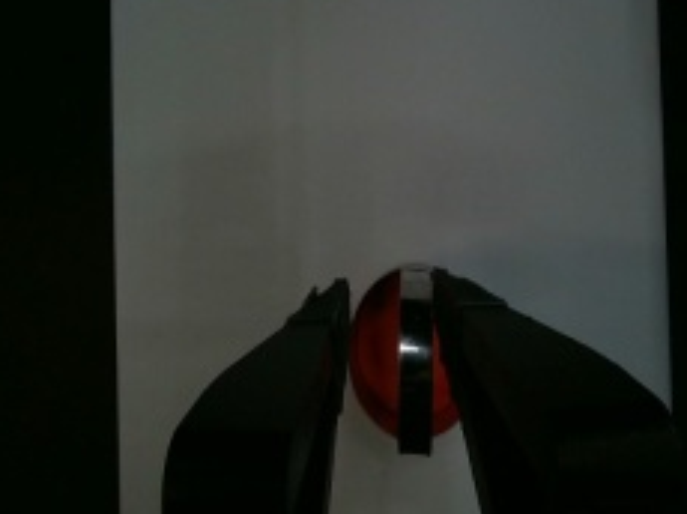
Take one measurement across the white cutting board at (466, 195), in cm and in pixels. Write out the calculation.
True size ≈ 25.8 cm
Edge pixels: (118, 202), (661, 192)
Size in the image = √((661 - 118)² + (202 - 192)²) = 543 px
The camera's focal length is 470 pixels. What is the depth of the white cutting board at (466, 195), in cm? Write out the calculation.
Distance = focal length × true size / size in the image = 470 × 25.8 / 543 = 22.3 cm
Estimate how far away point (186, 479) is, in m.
0.070
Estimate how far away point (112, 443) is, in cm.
23.4
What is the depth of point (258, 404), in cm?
8.0
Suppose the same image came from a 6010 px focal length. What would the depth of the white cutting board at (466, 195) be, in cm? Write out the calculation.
Distance = focal length × true size / size in the image = 6010 × 25.8 / 543 = 285.6 cm
